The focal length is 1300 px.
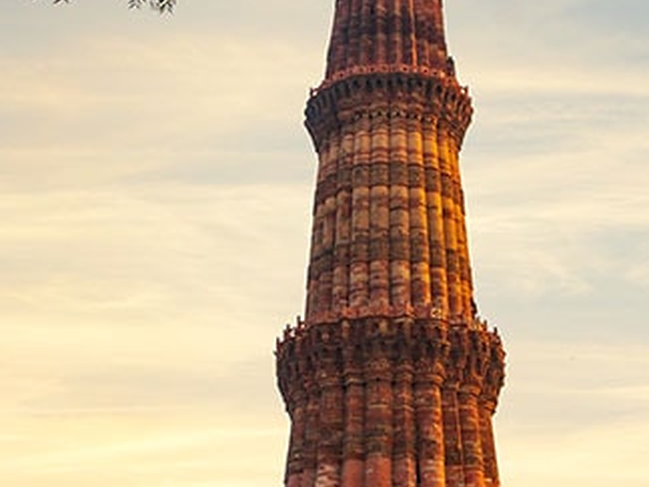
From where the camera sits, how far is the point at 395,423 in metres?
27.1

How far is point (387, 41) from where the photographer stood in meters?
31.7

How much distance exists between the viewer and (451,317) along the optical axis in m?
28.5

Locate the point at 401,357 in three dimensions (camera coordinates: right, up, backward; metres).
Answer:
(1.62, -2.41, -27.60)

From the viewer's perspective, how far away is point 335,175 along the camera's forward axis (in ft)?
99.9

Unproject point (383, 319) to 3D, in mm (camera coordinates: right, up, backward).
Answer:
(1243, -1613, -27726)

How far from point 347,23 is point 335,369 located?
9.39m

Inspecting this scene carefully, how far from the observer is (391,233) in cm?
2901

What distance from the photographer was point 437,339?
2786 centimetres

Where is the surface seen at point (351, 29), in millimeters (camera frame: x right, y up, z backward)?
(658, 5309, -32316)

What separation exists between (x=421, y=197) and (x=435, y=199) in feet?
1.34

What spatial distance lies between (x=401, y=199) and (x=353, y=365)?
4.07 m

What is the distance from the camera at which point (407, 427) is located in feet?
88.7

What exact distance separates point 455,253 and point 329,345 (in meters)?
3.77

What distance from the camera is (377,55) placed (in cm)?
3145

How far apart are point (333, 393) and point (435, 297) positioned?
310 cm

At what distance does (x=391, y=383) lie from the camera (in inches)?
1081
